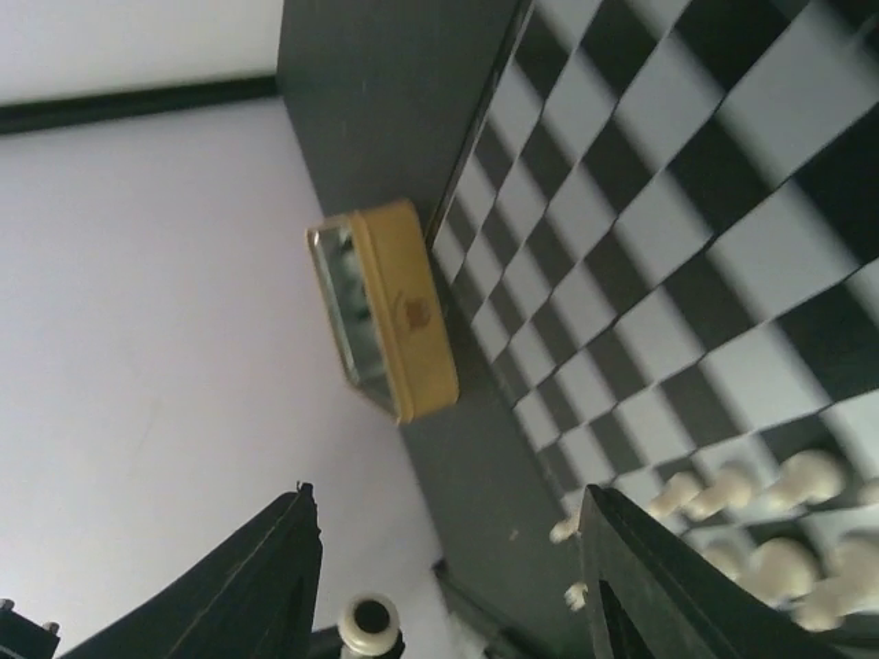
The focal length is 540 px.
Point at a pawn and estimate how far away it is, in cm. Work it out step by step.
Location: (813, 477)
Edge pixels: (798, 453), (809, 503)
Span in the image = sqrt((809 - 798)^2 + (503 - 453)^2) = 51 px
Actual span ≈ 1.7 cm
Distance = focal length * actual span / span in the image = 540 * 1.7 / 51 = 18.0 cm
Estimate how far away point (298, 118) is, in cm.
67.8
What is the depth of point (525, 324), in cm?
31.0
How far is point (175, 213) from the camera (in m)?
0.714
